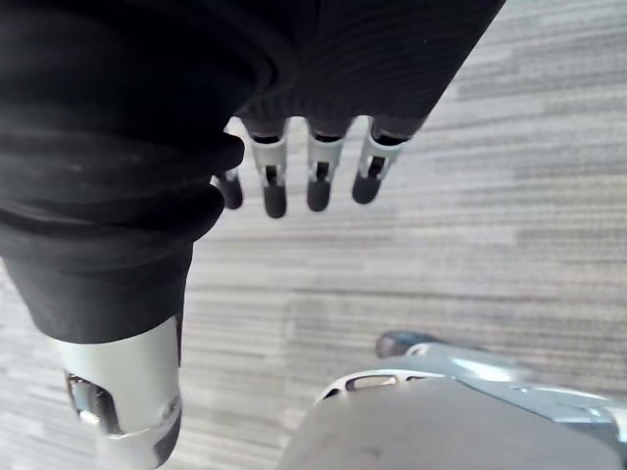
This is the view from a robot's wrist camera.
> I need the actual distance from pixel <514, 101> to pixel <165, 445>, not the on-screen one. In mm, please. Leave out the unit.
703
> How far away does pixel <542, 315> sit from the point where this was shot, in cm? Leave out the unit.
47.8
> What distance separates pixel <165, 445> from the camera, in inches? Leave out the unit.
5.7
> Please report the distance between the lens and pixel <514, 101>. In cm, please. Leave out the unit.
54.2
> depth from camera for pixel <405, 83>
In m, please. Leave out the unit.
0.067
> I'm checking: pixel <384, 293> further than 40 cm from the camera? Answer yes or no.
yes
